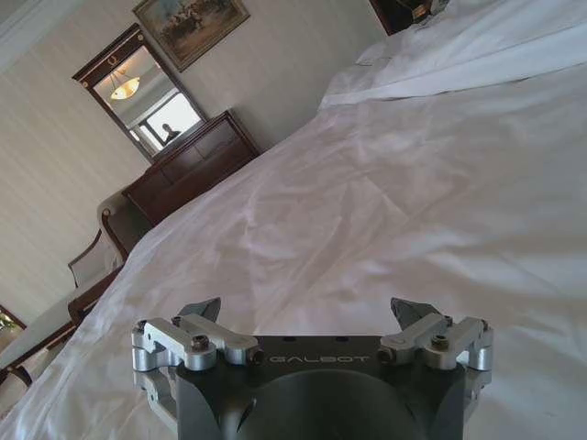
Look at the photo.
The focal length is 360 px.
Q1. Looking at this photo, what's the depth of the spot at pixel x=549, y=313?
A1. 0.7 ft

Q2. Looking at this photo, what's the depth of the spot at pixel x=493, y=418?
A2. 0.6 ft

Q3. Looking at this photo, what's the depth of the spot at pixel x=170, y=115?
A3. 10.9 ft

Q4. Looking at this photo, what's the depth of the spot at pixel x=130, y=108?
A4. 10.8 ft

Q5. Looking at this photo, what's the depth of the spot at pixel x=378, y=54?
A5. 4.5 ft

Q6. Looking at this photo, what's the depth of the spot at pixel x=126, y=181?
A6. 11.6 ft

Q7. Depth of the spot at pixel x=309, y=58 from the viewer?
A7. 10.8 ft

